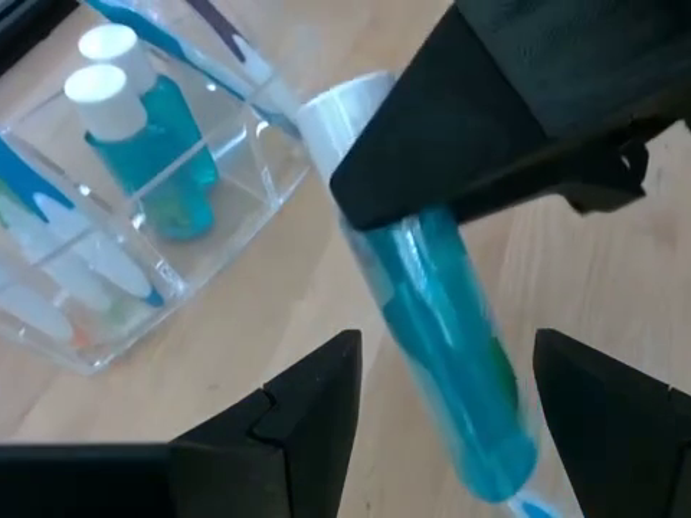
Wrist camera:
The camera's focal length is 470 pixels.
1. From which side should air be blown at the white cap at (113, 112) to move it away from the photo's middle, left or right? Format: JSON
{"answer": "right"}
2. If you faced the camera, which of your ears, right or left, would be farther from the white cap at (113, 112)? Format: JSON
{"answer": "left"}
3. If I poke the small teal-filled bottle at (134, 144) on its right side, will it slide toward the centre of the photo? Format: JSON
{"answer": "no"}
